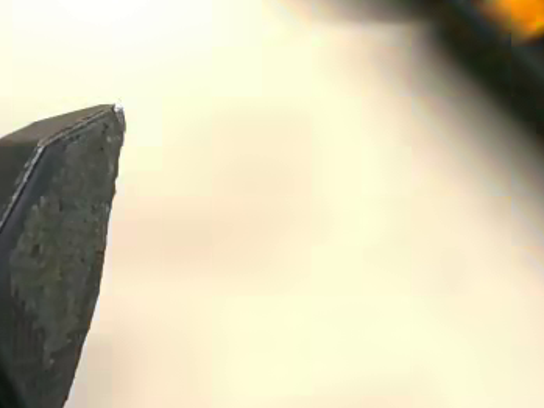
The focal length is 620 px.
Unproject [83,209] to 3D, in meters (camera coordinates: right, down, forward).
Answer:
(-0.024, 0.001, 0.081)

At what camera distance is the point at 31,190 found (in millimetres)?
67

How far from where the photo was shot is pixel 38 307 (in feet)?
0.224

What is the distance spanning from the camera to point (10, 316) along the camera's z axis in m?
0.063

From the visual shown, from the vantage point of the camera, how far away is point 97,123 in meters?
0.087

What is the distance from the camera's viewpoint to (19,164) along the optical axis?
6.9 cm

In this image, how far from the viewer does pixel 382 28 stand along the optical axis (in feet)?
0.679

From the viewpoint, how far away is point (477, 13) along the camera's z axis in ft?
0.626

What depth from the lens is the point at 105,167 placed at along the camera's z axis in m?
0.091

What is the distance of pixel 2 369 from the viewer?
6.2cm
